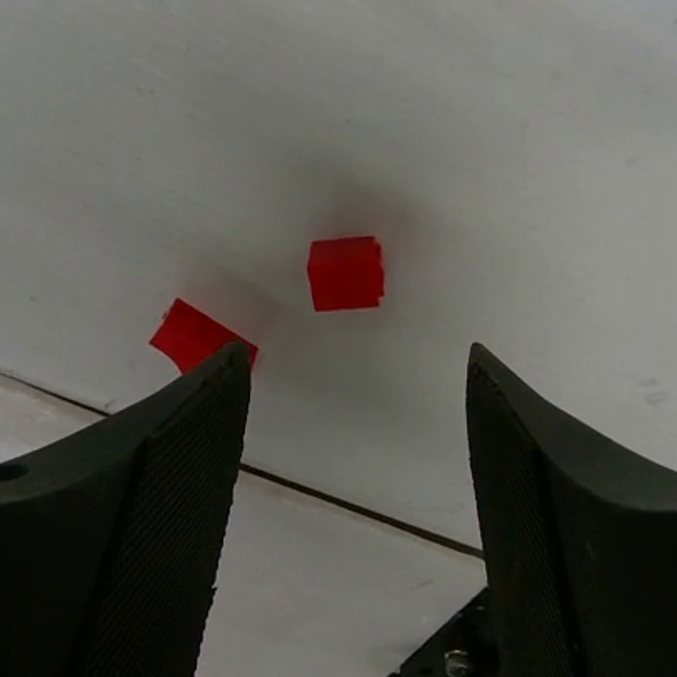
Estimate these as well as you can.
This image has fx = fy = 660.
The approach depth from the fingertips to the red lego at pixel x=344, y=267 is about 42 millimeters.
